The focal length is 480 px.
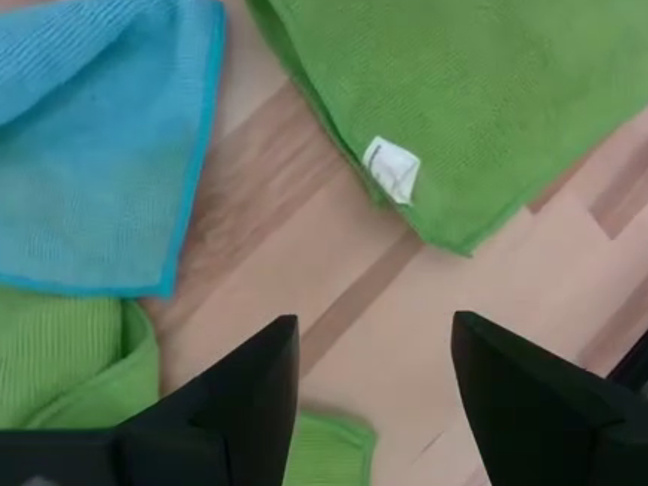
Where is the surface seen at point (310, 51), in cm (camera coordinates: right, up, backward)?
(-0.6, 8.7, -22.1)

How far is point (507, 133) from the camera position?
0.246 meters

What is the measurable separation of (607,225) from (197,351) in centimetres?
22.4

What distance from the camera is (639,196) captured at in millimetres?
264

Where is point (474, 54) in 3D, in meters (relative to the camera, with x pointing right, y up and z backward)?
(0.075, 0.094, -0.241)

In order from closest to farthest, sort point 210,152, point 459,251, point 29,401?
point 29,401, point 210,152, point 459,251

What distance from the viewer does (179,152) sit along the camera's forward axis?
193 millimetres

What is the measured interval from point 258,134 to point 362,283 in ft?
0.280

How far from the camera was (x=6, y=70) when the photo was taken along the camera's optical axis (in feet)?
0.581

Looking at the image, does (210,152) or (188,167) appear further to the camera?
(210,152)

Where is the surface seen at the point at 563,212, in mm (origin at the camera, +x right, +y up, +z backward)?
(128, 16, -255)

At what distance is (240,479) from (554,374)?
0.049m

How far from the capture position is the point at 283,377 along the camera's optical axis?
86mm

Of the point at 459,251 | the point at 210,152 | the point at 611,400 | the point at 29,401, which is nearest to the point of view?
the point at 611,400

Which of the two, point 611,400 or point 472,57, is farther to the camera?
point 472,57

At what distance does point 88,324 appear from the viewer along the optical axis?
189 millimetres

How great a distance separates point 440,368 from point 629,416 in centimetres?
19.0

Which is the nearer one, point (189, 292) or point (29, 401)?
point (29, 401)

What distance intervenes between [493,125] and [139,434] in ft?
0.791

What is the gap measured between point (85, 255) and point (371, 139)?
0.134m

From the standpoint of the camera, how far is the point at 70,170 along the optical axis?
183 mm

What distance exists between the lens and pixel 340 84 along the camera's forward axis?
8.90 inches

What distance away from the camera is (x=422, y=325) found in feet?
0.789
